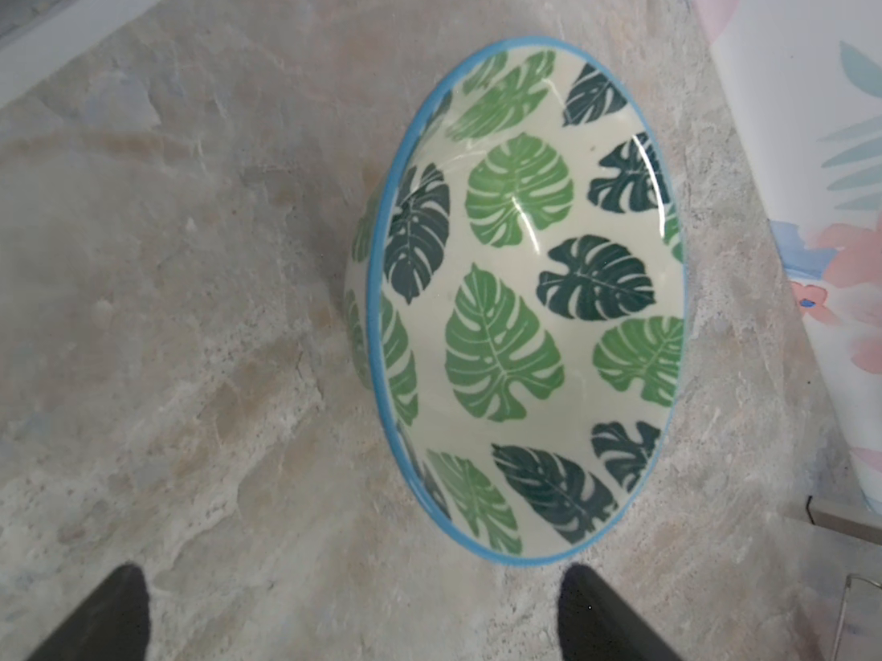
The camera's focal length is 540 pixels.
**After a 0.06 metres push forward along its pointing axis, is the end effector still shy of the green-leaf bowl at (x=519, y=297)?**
Yes

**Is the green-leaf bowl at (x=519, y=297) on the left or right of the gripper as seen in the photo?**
Right

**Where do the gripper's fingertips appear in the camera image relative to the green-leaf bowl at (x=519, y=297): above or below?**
Below

